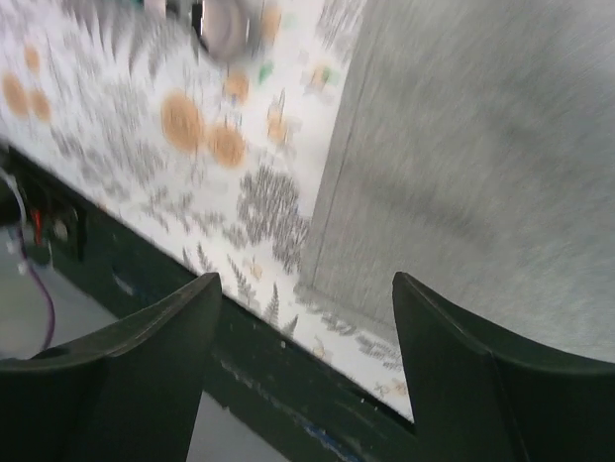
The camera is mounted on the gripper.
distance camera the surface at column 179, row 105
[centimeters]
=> It's roughly 26.7 cm from the lens.
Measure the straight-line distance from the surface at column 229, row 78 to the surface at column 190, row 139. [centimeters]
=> Roughly 5.5 cm in a straight line.
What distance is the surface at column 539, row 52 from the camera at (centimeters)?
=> It's about 16.0 cm away.
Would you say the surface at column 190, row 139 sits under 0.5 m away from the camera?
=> yes
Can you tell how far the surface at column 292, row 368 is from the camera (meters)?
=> About 0.301 m.
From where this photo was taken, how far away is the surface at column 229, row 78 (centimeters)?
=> Somewhere near 24.0 cm.
